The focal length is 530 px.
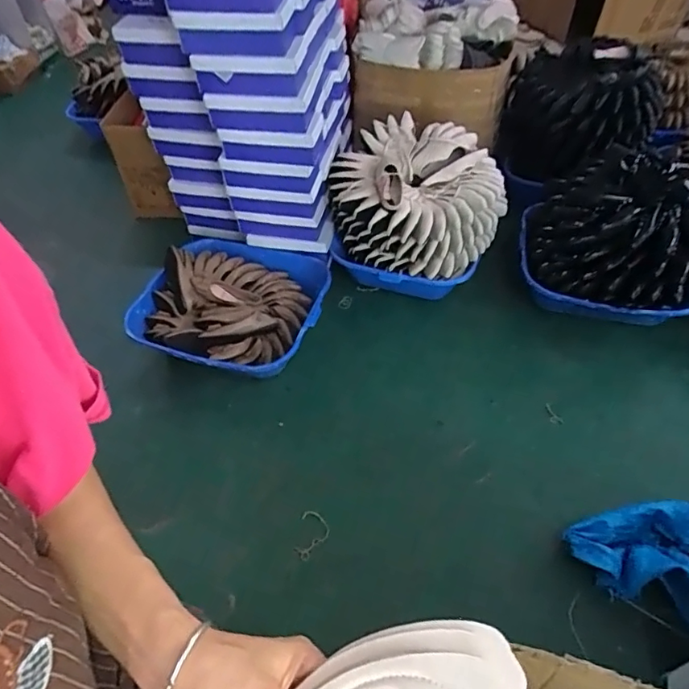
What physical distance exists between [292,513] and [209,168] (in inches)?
47.66

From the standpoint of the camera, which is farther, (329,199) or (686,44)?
(686,44)

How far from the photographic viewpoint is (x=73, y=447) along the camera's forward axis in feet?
0.920

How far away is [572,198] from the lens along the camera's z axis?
162.6 centimetres

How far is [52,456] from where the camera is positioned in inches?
10.82

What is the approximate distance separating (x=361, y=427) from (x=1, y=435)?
1.453 meters

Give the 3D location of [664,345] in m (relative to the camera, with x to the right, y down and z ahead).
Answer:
(1.035, 0.004, 1.719)

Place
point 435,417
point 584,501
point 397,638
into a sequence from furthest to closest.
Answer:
1. point 435,417
2. point 584,501
3. point 397,638

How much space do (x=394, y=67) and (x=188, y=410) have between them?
1.556 metres

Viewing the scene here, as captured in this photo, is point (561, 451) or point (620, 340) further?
point (620, 340)

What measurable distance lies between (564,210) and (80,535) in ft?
5.439

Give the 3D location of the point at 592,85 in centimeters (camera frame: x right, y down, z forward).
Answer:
(80.0, -83.4, 171.2)

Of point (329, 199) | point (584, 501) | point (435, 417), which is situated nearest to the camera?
point (584, 501)

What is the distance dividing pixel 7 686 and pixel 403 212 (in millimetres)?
1579

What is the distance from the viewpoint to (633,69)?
67.14 inches

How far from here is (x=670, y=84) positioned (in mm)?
2156

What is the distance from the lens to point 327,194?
6.000ft

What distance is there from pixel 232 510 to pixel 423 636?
122.1 cm

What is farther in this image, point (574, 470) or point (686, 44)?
point (686, 44)

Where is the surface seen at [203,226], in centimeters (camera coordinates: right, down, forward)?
(-57.2, -47.7, 215.0)

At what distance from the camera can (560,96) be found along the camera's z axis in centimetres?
184.7

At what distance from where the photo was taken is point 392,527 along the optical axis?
1.399 meters

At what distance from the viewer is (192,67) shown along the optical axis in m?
1.538
